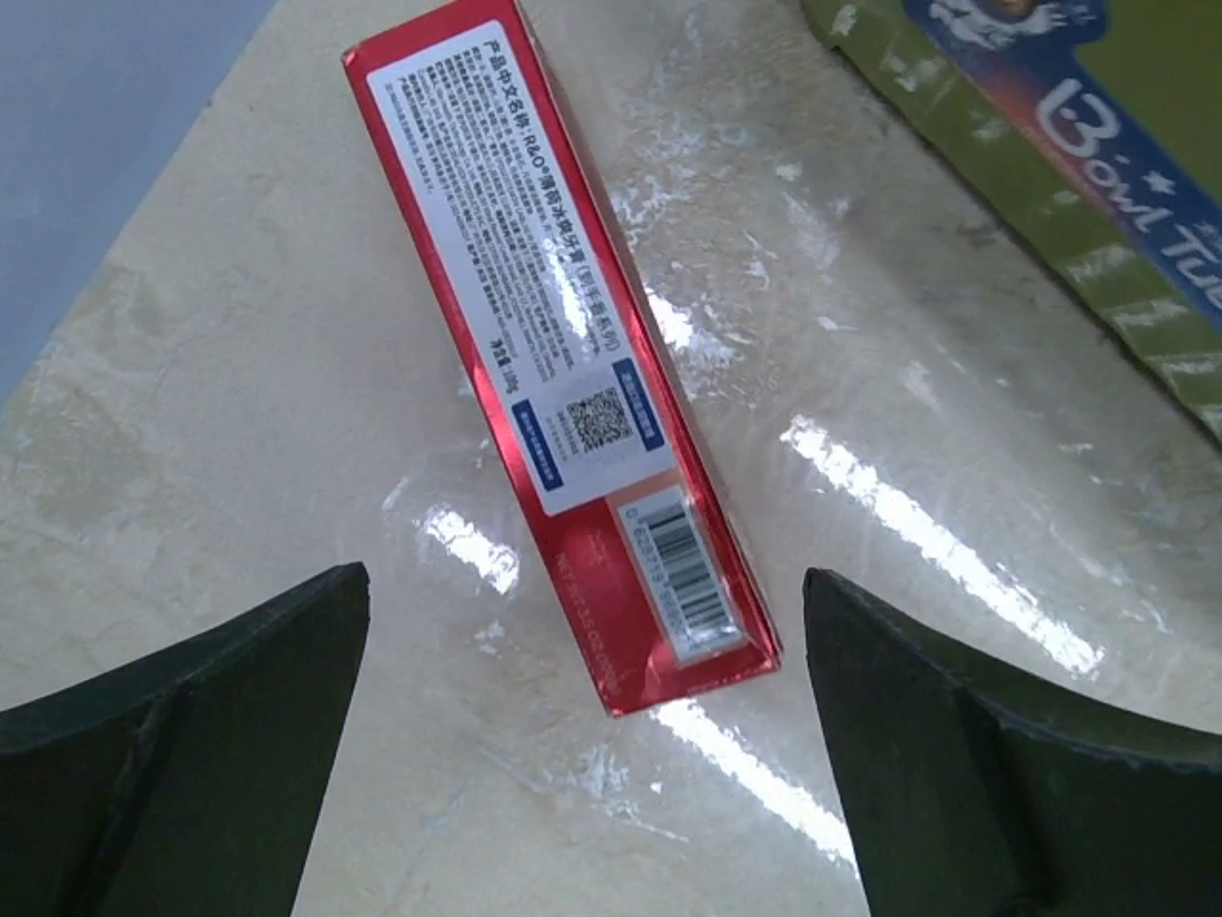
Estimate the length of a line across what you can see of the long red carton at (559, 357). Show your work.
Physical size ~ 4.8 cm
Edge pixels: (476, 392), (649, 321)
Size in pixels = sqrt((649 - 476)**2 + (392 - 321)**2) = 187 px
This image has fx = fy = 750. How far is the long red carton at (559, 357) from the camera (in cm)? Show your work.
Depth = focal length * physical size / size in pixels = 750 * 4.8 / 187 = 19.3 cm
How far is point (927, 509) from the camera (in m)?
0.224
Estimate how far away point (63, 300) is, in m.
0.243
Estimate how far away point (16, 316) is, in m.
0.243
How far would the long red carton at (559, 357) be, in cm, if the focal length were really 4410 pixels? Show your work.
Depth = focal length * physical size / size in pixels = 4410 * 4.8 / 187 = 113.2 cm
